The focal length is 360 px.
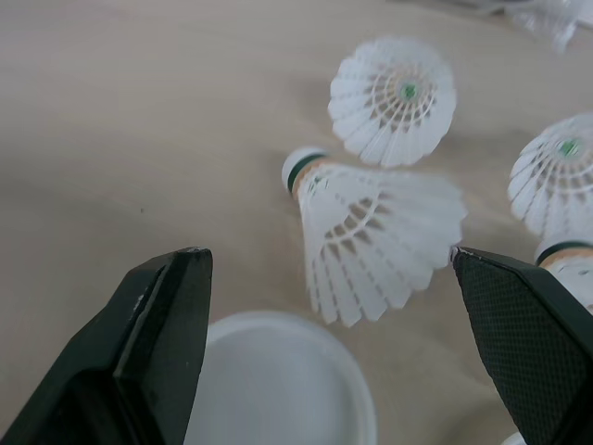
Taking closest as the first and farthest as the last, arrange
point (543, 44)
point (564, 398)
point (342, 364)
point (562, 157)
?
1. point (564, 398)
2. point (342, 364)
3. point (562, 157)
4. point (543, 44)

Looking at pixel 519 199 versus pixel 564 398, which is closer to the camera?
pixel 564 398

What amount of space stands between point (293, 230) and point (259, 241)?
0.060 feet

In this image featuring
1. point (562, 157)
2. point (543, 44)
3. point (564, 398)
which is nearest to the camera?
point (564, 398)

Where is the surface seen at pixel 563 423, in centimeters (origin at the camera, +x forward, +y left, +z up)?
(6.0, -4.5, -3.4)

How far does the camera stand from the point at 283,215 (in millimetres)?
177

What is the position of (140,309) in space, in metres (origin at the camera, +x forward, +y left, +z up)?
(0.063, 0.028, -0.015)

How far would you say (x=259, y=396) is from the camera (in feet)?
0.379

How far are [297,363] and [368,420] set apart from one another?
0.028 meters

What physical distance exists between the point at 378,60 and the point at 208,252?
0.574 ft

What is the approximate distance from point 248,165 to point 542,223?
0.509 feet

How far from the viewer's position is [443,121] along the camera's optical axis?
22.1 centimetres

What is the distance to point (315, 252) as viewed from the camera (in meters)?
0.156

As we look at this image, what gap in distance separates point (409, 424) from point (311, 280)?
62 millimetres

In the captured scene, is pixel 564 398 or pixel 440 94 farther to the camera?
pixel 440 94

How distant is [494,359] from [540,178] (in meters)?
0.143

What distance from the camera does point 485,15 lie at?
0.366 metres

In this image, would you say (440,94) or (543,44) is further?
(543,44)

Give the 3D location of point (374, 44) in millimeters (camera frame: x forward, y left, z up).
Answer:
(220, -47, 109)

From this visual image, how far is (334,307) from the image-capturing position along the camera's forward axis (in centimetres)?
14.3

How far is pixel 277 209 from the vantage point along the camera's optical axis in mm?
179

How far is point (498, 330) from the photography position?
0.260ft

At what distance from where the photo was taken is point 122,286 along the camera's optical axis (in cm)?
6.8
